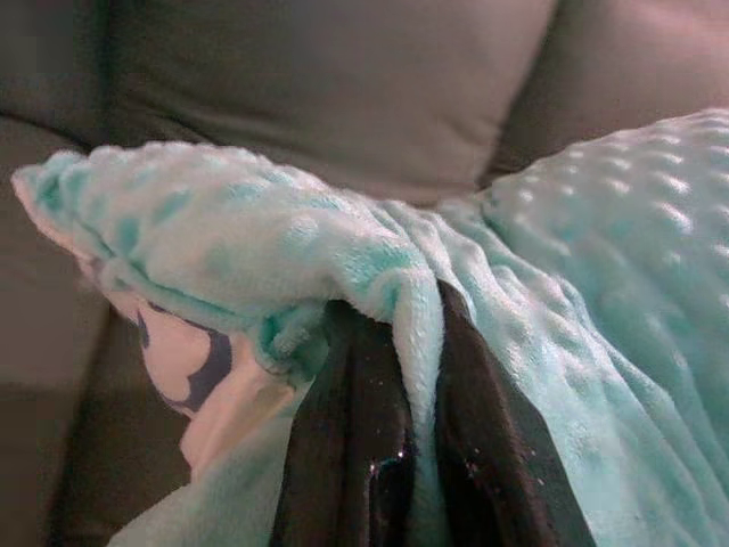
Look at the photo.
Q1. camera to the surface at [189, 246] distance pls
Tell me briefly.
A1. 11.7 cm, roughly.

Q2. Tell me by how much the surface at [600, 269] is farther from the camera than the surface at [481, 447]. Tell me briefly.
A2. 8.7 cm.

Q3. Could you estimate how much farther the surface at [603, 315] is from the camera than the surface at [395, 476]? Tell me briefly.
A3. 7.7 cm, approximately.

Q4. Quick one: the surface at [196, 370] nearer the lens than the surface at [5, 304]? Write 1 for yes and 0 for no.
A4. 1

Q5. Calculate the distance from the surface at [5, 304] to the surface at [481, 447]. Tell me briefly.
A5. Straight line: 40.8 cm.

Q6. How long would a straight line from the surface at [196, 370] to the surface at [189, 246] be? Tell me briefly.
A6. Around 4.1 cm.

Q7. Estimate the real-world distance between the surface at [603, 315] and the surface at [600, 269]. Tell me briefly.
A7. About 1.8 cm.

